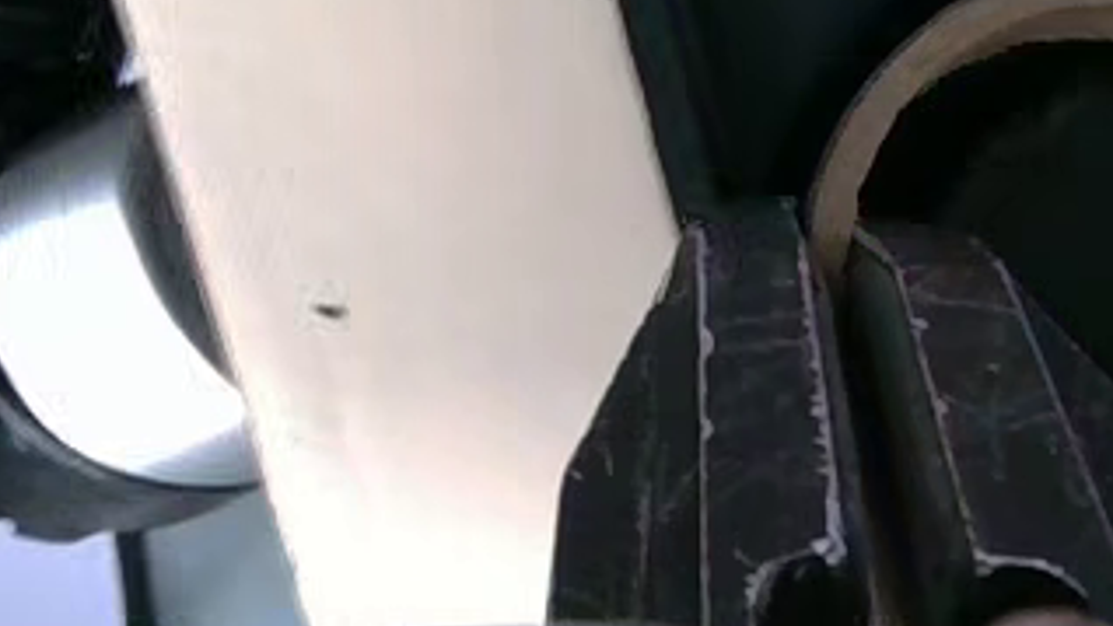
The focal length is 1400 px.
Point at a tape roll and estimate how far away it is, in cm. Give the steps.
Pixel: (92, 313)
Endpoints: (39, 144), (152, 479)
Size in the image = √((152 - 39)² + (479 - 144)²) = 354 px
True size ≈ 7.0 cm
Depth = focal length · true size / size in the image = 1400 · 7.0 / 354 = 27.7 cm
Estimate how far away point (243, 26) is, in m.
0.131
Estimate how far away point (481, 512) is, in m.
0.127
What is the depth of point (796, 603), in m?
0.065
